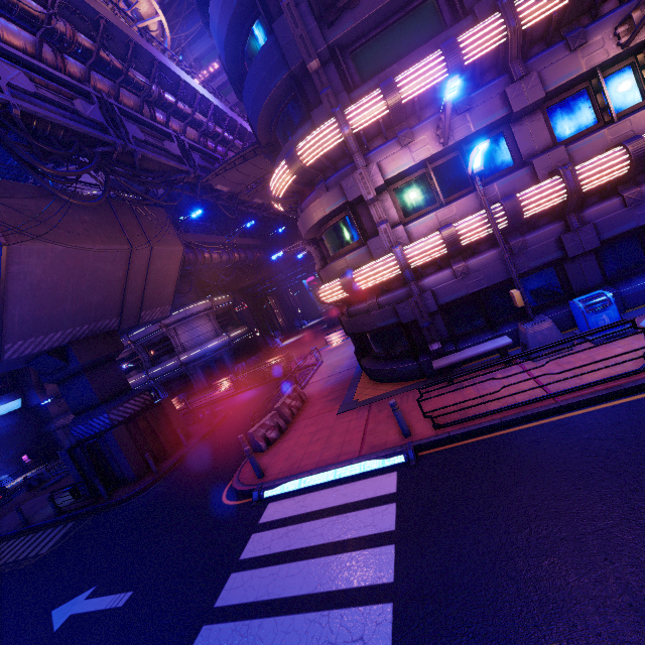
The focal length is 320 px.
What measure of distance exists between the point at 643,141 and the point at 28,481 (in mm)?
39706

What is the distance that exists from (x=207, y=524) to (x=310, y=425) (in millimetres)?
4665

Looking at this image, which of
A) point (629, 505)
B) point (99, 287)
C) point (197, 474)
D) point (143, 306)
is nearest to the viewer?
point (629, 505)

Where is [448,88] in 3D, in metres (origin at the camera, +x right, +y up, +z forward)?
(2.90, 5.37, 7.39)

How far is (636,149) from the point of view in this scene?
335 inches

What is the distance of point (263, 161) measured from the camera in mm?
18484

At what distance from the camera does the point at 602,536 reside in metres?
4.53

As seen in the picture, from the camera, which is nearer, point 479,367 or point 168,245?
point 479,367

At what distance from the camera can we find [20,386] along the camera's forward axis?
36.9 metres

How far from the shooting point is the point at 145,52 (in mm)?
15570

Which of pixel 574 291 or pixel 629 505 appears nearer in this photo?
pixel 629 505

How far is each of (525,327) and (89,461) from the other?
19.8 m

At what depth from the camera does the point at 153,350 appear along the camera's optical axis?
37.2 meters

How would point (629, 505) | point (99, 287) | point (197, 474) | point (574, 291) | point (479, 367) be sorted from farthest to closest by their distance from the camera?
1. point (99, 287)
2. point (197, 474)
3. point (574, 291)
4. point (479, 367)
5. point (629, 505)

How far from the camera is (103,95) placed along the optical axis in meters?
14.1

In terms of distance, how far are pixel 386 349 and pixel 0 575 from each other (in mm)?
17477

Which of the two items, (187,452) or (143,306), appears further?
(143,306)

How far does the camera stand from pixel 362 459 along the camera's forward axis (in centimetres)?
870

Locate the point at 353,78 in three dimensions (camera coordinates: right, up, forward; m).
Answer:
(1.05, 8.36, 11.03)

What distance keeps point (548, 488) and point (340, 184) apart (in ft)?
33.3

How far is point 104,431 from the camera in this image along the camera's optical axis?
640 inches

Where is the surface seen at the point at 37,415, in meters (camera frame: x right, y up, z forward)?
(-34.04, -11.15, 38.56)

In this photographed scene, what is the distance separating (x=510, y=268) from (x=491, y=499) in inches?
262
